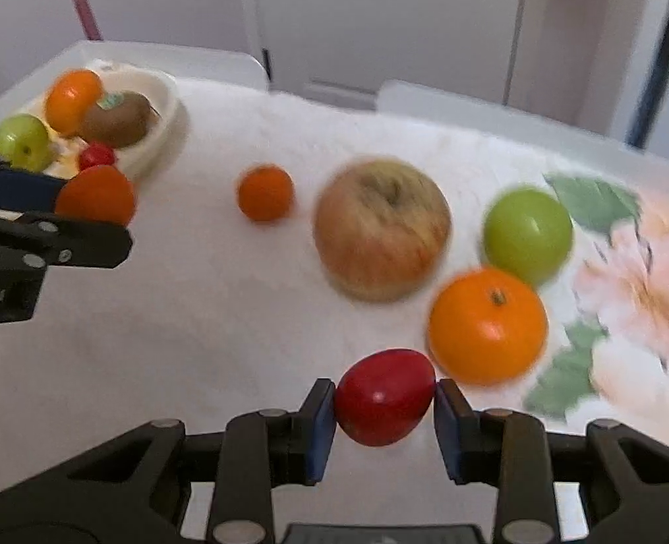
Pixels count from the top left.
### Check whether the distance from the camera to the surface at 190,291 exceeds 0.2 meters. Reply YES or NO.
YES

